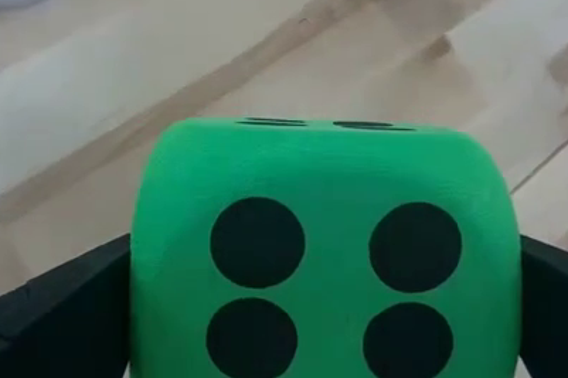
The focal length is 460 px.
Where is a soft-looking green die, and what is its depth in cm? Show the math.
Location: (325, 237)
Opposite edges: (132, 266), (519, 266)
Span in the image = 519 - 132 = 387 px
Real span: about 7.2 cm
Depth = focal length * real span / span in the image = 460 * 7.2 / 387 = 8.6 cm
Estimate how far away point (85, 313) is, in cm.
7.5
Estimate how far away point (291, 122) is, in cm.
9.3
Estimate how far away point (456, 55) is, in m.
0.239
